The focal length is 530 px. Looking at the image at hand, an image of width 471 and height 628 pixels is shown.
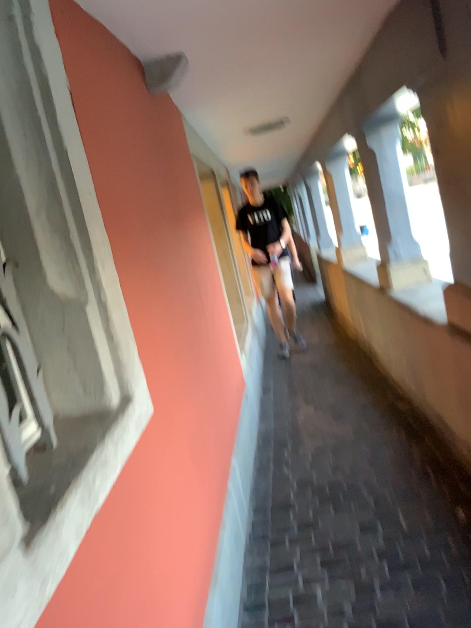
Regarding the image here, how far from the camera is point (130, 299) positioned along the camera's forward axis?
1508 millimetres

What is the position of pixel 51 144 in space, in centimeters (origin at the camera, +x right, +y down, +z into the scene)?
(-43, -38, 124)

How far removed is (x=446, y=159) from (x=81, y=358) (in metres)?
1.70

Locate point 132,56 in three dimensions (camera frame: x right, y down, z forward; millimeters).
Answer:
(-377, -928, 1947)

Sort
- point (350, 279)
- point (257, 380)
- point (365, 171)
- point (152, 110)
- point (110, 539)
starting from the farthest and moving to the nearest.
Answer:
point (350, 279), point (257, 380), point (365, 171), point (152, 110), point (110, 539)

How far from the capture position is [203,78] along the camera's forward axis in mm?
2617

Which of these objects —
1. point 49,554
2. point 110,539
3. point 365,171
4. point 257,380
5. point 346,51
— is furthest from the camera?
point 257,380

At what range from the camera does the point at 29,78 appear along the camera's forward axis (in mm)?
1210

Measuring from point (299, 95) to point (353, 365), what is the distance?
2224 millimetres

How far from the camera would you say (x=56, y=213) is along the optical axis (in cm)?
126

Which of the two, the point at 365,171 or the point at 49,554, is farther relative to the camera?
the point at 365,171

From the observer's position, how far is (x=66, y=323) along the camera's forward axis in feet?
4.19

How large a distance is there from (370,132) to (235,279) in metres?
1.73

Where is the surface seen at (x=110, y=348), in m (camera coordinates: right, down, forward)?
(-0.31, 0.10, 1.31)

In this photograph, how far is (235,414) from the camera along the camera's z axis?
116 inches

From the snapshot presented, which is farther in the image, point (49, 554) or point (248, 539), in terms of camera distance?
point (248, 539)

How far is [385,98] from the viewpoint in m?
2.73

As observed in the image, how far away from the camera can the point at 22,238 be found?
1.26 metres

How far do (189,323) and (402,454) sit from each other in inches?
56.2

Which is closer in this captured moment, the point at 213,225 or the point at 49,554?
the point at 49,554

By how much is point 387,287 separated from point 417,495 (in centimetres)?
160

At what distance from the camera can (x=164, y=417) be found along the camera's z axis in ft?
5.18

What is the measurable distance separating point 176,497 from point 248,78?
7.24ft
